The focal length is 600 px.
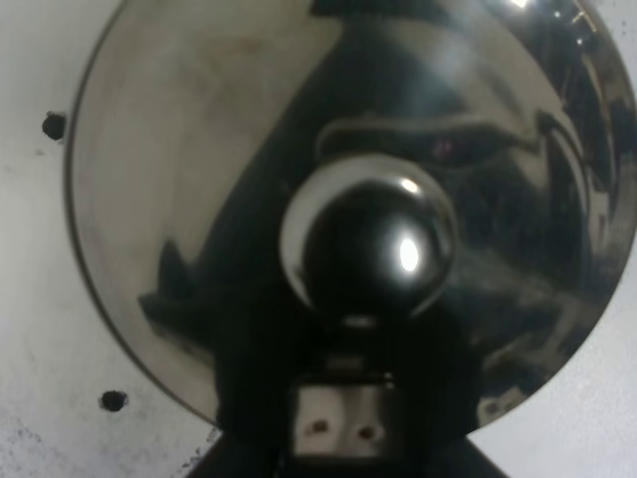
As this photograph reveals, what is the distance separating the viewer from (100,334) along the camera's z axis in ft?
0.665

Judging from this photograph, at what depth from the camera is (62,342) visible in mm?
206

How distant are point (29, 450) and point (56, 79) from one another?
131mm

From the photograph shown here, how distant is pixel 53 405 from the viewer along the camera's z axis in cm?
21.3

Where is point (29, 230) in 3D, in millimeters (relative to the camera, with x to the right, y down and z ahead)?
(-94, -2, 199)

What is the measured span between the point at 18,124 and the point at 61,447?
112 mm

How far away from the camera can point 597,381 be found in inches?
6.82

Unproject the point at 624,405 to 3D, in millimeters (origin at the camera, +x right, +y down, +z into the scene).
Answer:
(87, 48, 173)

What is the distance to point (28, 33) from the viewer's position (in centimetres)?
18.5

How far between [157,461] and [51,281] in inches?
2.80

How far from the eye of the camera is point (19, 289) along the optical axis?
205 millimetres

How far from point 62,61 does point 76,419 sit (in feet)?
0.393

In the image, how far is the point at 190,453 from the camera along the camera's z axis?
0.680 ft

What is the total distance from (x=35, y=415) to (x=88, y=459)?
24 mm

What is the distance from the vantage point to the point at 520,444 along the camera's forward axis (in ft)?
0.597

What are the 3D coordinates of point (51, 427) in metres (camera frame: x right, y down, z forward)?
(-0.094, 0.067, 0.215)

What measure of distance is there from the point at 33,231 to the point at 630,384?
7.37 inches

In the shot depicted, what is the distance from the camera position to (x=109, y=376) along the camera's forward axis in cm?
20.6
